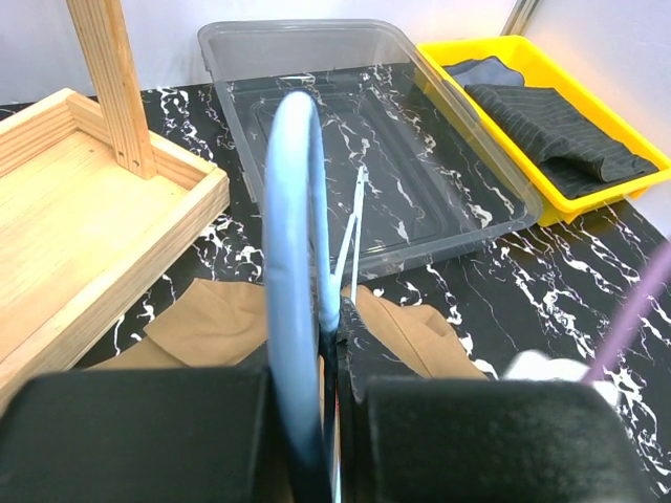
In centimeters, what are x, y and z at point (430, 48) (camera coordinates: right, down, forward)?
(15.6, -34.7, 68.0)

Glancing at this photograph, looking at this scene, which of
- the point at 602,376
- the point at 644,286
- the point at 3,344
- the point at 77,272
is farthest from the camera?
the point at 644,286

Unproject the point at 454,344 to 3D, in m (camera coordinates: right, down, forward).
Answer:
(0.122, 0.092, 0.424)

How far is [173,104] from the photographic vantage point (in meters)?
0.575

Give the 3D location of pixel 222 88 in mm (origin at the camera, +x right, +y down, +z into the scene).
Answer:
(-132, -193, 471)

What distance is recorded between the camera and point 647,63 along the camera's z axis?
0.607m

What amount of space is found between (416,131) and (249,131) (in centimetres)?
25.5

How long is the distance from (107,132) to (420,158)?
412mm

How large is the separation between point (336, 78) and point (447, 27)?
23.6 centimetres

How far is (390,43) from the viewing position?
2.081ft

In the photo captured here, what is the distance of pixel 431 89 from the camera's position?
1.906ft

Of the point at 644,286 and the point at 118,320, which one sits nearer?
the point at 118,320

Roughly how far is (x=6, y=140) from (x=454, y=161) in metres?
0.550

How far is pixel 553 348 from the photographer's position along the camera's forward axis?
45.2 centimetres

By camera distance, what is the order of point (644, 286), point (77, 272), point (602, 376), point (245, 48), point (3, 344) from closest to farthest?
point (3, 344) → point (77, 272) → point (602, 376) → point (644, 286) → point (245, 48)

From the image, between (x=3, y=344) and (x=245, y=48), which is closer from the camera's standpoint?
(x=3, y=344)

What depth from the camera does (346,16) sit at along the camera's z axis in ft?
2.068

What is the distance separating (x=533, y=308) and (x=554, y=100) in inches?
15.69

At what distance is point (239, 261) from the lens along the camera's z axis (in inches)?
17.61

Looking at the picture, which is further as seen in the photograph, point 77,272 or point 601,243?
point 601,243

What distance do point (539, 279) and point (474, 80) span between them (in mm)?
374

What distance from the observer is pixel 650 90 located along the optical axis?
61.1cm

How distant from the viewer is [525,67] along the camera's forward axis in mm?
747
